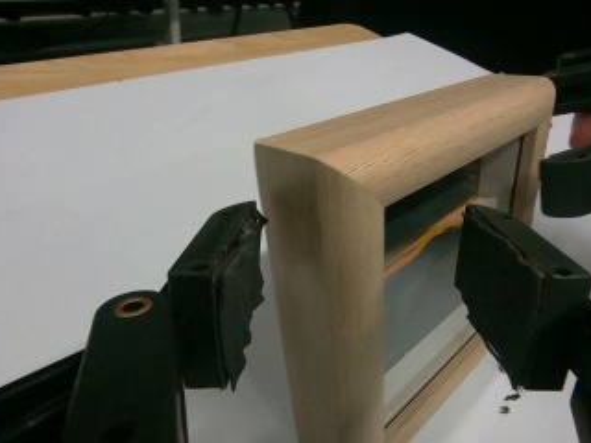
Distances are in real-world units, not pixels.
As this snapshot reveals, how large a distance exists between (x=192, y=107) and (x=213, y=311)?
28.0cm

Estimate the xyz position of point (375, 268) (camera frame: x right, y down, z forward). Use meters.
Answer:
(0.018, 0.011, 0.089)

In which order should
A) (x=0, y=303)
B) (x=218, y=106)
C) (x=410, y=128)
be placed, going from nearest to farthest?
(x=410, y=128) < (x=0, y=303) < (x=218, y=106)

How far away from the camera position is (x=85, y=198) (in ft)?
0.77

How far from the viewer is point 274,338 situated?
18.7 centimetres

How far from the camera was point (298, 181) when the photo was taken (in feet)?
0.28

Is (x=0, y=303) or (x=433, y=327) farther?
(x=0, y=303)

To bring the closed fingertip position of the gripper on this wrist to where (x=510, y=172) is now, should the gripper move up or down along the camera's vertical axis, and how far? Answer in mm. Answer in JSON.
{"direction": "up", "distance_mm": 22}

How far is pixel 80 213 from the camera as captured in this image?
0.23 metres

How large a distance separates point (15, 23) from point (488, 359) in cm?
214.2

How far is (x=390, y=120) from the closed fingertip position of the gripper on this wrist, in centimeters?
3.0

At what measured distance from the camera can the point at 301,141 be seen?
0.296 feet

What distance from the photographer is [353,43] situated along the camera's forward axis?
1.607 ft

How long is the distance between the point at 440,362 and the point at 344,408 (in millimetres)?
78

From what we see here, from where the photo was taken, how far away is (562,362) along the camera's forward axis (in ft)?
0.22

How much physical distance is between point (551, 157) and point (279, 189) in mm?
102

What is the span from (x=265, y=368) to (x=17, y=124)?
0.762 feet

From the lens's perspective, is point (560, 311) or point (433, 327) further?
point (433, 327)

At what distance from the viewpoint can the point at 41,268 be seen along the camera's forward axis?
0.20 metres

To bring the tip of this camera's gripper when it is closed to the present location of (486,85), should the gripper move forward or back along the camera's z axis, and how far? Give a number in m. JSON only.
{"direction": "forward", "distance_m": 0.032}

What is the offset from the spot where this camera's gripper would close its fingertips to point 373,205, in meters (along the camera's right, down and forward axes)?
(-0.001, -0.005, -0.027)

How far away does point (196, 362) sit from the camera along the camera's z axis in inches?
2.86

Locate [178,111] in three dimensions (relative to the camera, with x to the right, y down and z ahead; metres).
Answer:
(-0.089, -0.084, 0.314)

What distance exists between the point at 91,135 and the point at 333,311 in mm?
248

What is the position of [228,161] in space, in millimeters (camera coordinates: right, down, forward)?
(-46, -41, 279)

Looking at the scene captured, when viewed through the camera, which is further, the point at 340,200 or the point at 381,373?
the point at 381,373

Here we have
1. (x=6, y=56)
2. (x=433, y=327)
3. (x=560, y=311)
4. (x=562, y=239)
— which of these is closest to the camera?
(x=560, y=311)
